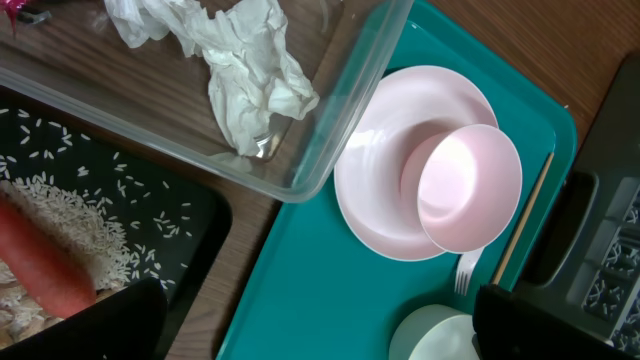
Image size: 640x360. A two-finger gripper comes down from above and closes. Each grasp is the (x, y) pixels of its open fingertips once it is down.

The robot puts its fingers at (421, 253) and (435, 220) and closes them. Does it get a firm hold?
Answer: Yes

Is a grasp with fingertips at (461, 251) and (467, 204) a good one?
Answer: Yes

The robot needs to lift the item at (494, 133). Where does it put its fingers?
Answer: [[466, 161], [485, 112]]

